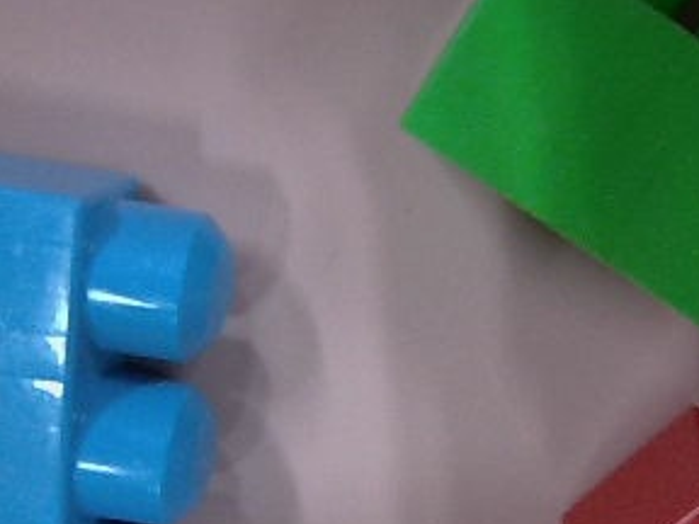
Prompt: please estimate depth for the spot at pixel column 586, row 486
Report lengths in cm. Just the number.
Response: 22.4

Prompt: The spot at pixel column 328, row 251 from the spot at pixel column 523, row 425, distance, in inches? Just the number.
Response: 2.0

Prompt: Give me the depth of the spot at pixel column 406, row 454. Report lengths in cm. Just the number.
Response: 22.7

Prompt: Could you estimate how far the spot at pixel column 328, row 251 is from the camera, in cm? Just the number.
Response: 22.2

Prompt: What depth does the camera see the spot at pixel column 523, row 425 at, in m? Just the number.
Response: 0.223

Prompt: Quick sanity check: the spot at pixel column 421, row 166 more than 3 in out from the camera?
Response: yep

